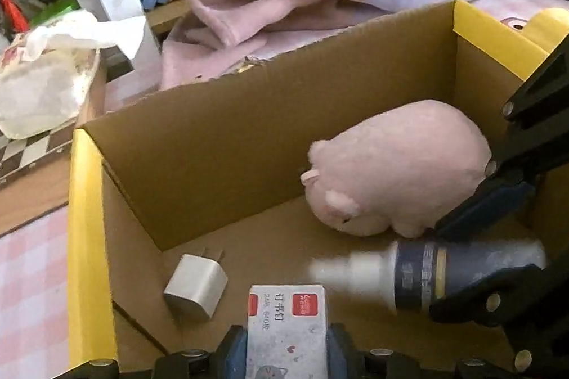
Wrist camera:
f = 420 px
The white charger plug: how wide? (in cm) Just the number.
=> 3.2
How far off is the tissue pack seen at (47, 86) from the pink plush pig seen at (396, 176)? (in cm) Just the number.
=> 29.8
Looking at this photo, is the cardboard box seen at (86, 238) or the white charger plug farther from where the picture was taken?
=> white charger plug
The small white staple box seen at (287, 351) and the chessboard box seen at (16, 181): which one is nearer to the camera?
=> small white staple box
